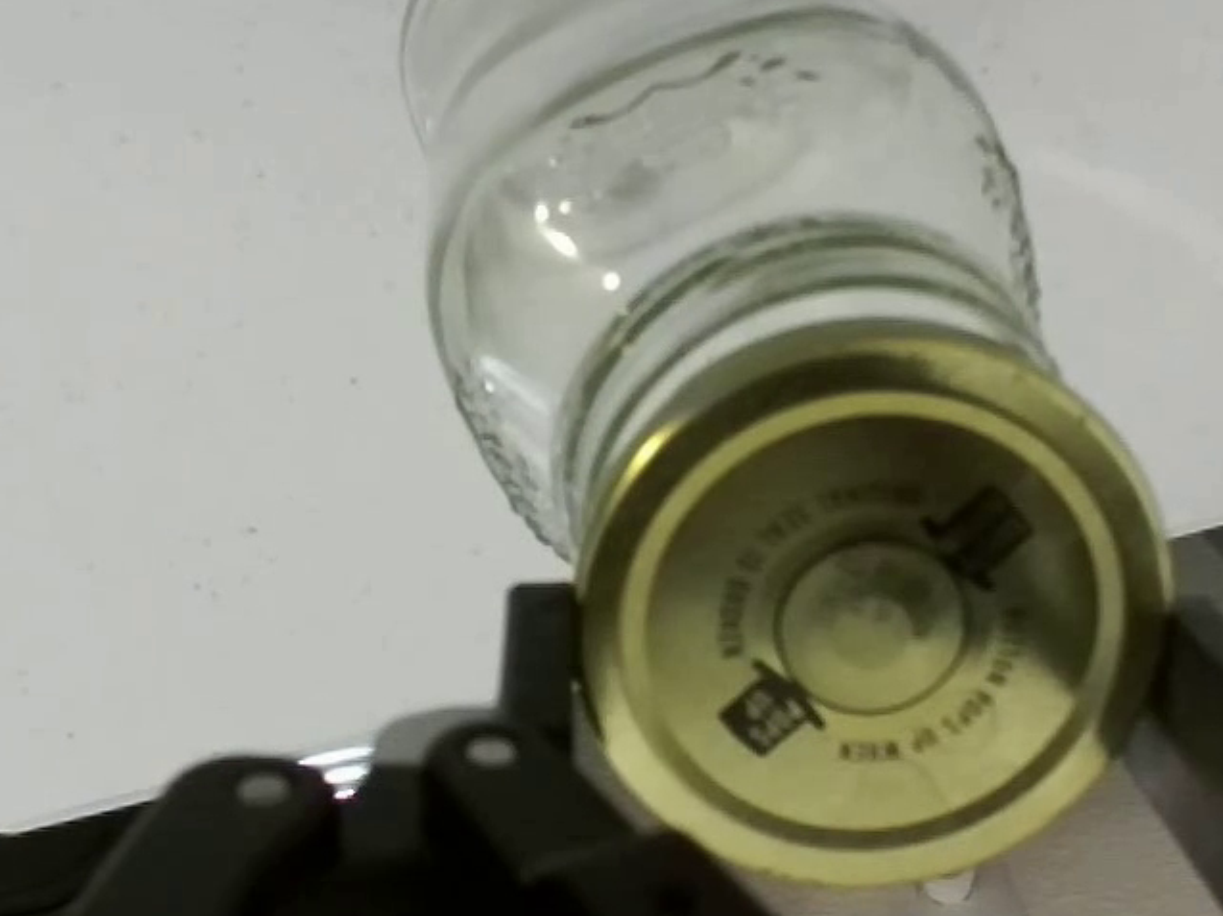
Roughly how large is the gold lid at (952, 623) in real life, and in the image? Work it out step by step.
True size ≈ 6.3 cm
Edge pixels: (592, 534), (1149, 673)
Apparent size = √((1149 − 592)² + (673 − 534)²) = 574 px
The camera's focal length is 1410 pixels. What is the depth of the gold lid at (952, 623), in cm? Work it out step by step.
Depth = focal length × true size ÷ apparent size = 1410 × 6.3 ÷ 574 = 15.5 cm
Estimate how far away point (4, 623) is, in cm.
36.4
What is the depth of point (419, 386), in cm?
34.4
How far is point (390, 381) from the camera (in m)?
0.343
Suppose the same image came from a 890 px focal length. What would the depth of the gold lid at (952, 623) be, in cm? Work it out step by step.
Depth = focal length × true size ÷ apparent size = 890 × 6.3 ÷ 574 = 9.8 cm
